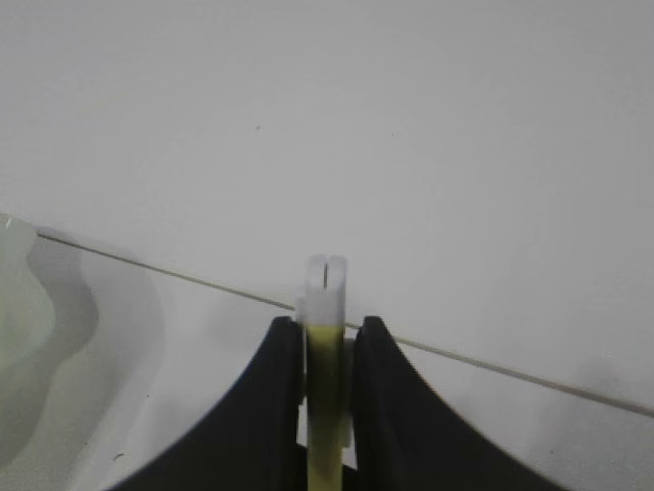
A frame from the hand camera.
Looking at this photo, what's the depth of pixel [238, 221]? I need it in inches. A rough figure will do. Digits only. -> 14
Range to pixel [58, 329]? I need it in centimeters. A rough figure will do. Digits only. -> 30
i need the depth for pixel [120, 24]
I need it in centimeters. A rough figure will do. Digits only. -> 62
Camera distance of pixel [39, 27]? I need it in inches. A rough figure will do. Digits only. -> 24
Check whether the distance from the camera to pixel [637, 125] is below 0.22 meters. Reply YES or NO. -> NO
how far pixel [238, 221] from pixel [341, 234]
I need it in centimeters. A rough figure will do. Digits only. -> 8
